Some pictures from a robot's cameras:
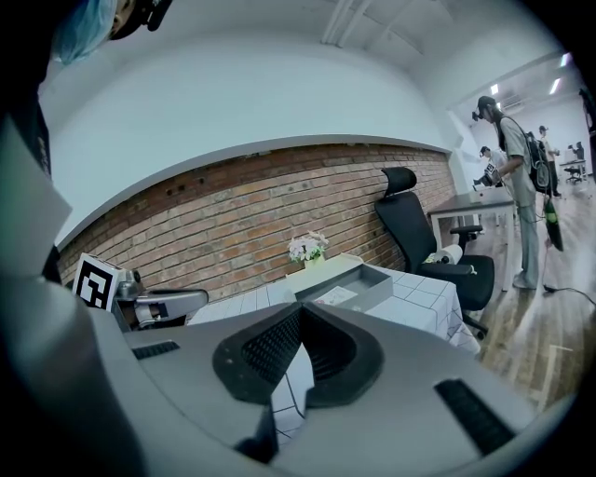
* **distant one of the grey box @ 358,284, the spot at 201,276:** spot at 201,276
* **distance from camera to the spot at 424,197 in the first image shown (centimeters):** 112.7
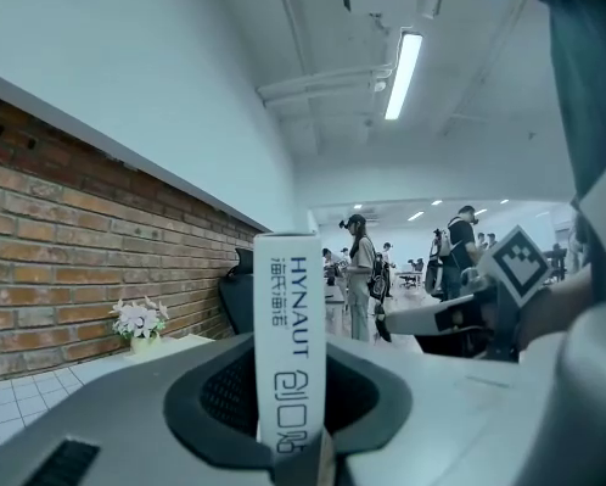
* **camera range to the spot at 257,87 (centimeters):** 155.1
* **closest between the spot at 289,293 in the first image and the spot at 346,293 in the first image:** spot at 346,293 in the first image
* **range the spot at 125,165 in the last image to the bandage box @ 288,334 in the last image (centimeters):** 85.1
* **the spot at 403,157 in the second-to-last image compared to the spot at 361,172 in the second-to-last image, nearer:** spot at 361,172 in the second-to-last image
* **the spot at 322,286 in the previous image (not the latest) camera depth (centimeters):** 41.8
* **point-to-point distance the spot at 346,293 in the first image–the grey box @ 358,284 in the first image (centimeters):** 7.3
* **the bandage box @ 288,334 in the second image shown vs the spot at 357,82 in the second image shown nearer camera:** bandage box @ 288,334 in the second image shown
